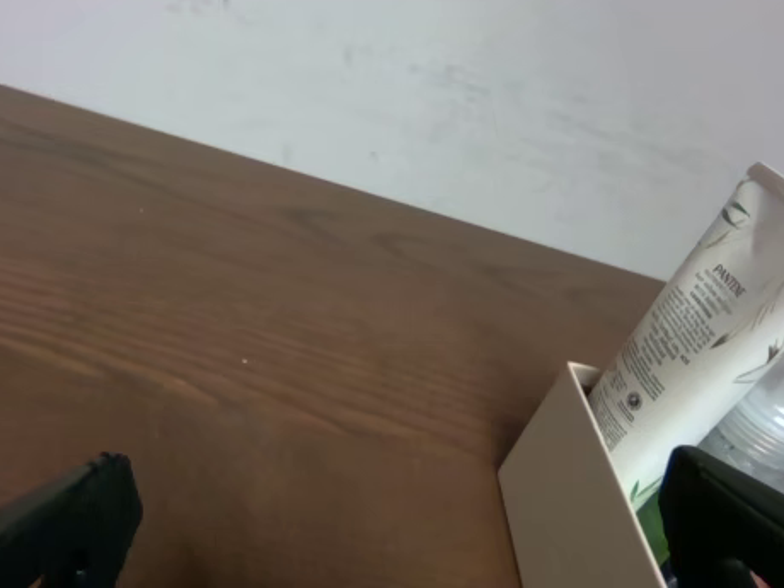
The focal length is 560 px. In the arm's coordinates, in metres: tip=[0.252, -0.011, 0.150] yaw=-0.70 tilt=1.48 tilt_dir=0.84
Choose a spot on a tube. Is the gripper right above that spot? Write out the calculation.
Tube: pixel (781, 254)
Where the gripper would land: below the picture
Gap right in the picture ≈ 0.146 m
Gap up in the picture ≈ 0.117 m
Picture right, in the arm's axes = (cos(yaw), sin(yaw)) = (cos(-0.70), sin(-0.70)) = (0.765, -0.644)
Picture up, in the arm's axes = (-sin(yaw), cos(yaw)) = (0.644, 0.765)
Move = gap right × picture right + gap up × picture up = 0.146 × (0.765, -0.644) + 0.117 × (0.644, 0.765) = (0.187, -0.005) m
New position = tip + move = (0.252, -0.011) + (0.187, -0.005) = (0.439, -0.016) m
Distance to move = √(0.187² + (-0.005)²) = 0.187 m
Lined up (within 0.02 m)? 0.187 ≥ 0.02, so no
